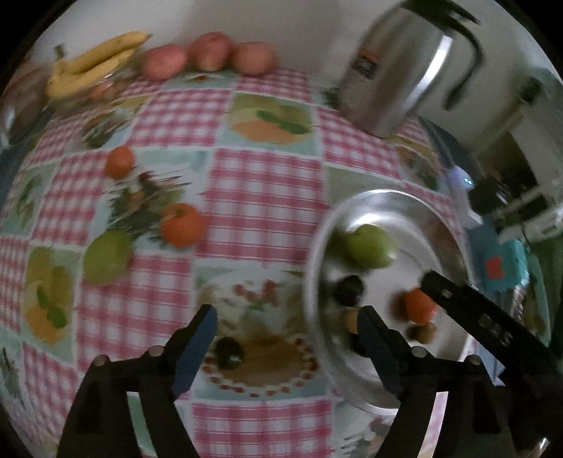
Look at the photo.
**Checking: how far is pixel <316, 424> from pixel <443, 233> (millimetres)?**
Approximately 256 mm.

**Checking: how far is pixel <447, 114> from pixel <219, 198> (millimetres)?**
Approximately 564 mm.

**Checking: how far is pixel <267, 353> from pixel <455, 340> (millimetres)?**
Approximately 223 mm.

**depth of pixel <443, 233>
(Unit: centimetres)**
I'd say 22 cm.

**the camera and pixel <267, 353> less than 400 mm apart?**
yes

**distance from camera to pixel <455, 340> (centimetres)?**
I'd say 18 cm.

